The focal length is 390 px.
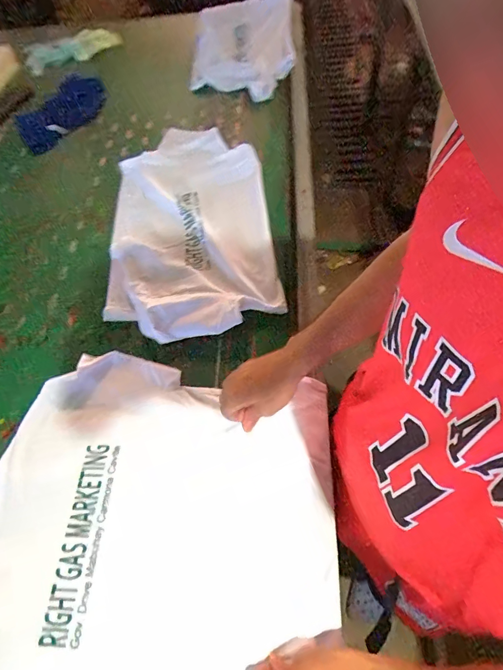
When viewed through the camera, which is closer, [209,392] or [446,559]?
[446,559]

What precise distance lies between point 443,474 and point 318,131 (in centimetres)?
82.2

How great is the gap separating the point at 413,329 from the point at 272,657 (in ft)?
1.470

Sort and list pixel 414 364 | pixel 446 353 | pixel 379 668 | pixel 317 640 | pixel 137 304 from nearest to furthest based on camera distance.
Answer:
pixel 446 353, pixel 414 364, pixel 379 668, pixel 317 640, pixel 137 304

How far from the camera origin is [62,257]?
33.24 inches

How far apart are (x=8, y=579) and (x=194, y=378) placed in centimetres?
38.1

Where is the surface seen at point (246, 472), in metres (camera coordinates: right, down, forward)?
(-0.008, 0.201, 0.578)

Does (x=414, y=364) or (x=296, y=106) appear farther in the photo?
(x=296, y=106)

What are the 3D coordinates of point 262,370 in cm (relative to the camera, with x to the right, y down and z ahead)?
(1.5, 5.0, 54.6)

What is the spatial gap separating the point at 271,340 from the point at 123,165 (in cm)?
57.1

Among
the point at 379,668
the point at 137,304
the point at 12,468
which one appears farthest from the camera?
the point at 137,304

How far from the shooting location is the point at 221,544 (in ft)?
1.799

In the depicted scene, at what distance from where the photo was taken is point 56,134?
101.2 centimetres

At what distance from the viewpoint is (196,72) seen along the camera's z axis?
3.786 ft

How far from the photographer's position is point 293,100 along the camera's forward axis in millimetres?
1112

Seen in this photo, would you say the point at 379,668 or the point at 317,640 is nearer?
the point at 379,668

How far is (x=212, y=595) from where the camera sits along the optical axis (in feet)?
1.708

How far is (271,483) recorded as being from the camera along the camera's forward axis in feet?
1.889

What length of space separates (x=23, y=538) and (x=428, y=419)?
0.566 m

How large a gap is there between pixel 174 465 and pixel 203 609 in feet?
0.613

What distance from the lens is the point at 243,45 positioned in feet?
3.926

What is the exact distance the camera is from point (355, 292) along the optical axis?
20.70 inches

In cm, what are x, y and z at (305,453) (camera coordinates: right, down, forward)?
(8.0, 17.7, 58.9)
